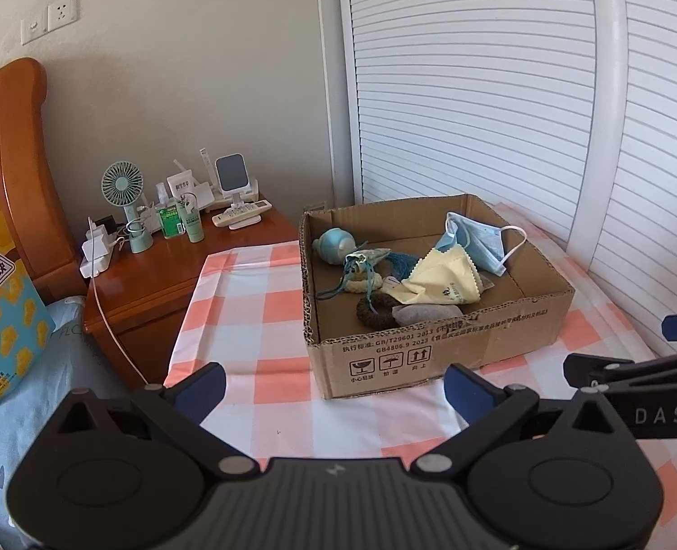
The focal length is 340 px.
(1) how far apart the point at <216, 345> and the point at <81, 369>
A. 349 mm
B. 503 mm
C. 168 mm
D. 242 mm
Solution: A
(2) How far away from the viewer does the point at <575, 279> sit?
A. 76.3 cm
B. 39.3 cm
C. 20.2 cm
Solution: B
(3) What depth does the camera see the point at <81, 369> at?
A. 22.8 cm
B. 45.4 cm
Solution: B
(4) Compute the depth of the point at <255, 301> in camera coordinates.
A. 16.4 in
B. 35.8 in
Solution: A
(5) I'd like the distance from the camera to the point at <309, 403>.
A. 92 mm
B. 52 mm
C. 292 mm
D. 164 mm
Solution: C
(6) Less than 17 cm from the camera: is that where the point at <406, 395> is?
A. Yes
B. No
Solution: B
